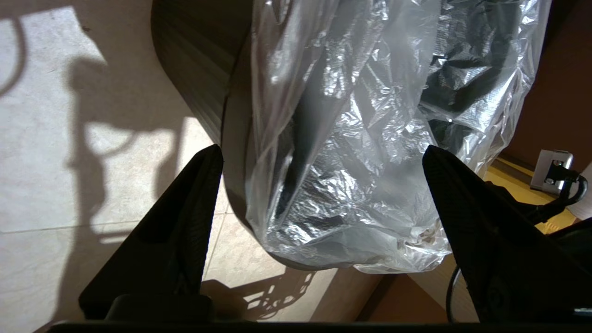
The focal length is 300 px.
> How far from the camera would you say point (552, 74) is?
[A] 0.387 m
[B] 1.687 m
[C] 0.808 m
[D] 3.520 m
C
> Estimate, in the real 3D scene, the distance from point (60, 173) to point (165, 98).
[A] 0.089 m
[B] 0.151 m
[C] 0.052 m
B
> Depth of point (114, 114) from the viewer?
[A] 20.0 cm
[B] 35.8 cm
B
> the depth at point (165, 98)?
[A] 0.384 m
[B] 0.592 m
A
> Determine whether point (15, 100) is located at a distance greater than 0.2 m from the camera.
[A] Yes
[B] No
A
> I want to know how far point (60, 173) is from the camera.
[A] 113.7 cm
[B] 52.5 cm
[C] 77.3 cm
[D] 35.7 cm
D
